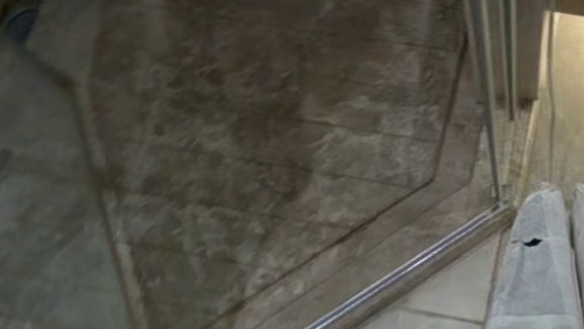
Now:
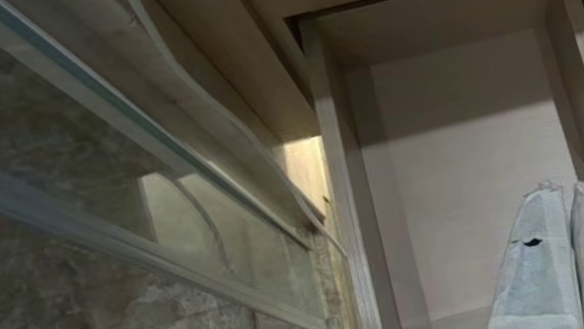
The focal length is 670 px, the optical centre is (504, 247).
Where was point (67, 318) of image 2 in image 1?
[284, 92]
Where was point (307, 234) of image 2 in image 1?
[517, 106]
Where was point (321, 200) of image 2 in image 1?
[541, 83]
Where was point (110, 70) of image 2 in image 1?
out of view
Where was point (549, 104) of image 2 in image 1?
out of view
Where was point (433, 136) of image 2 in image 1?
out of view
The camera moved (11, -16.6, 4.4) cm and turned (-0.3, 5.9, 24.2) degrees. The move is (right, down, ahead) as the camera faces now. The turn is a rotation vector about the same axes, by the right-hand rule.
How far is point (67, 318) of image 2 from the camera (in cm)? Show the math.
Match in image 1: (284, 92)
Lens distortion: small
With the camera's turn undone = (284, 92) rotated by (0.3, -5.9, -24.2) degrees = (158, 205)
Shift in y = 205 - 318 = -113 px
Pixels from centre = 205 - 247 = -42 px
Depth = (focal length * move down - pixels from centre * move ahead) / shift = (670 * (-16.6) - (-42) * 4.4) / (-113) = (-11122 - (-184.8)) / (-113) = -10937.2 / (-113) = 96.8 cm
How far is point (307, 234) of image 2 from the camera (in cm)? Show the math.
Match in image 1: (517, 106)
Lens distortion: small
With the camera's turn undone = (517, 106) rotated by (0.3, -5.9, -24.2) degrees = (390, 123)
Shift in y = 123 - 234 = -111 px
Pixels from centre = 123 - 247 = -124 px
Depth = (focal length * move down - pixels from centre * move ahead) / shift = (670 * (-16.6) - (-124) * 4.4) / (-111) = (-11122 - (-545.6)) / (-111) = -10576.4 / (-111) = 95.3 cm
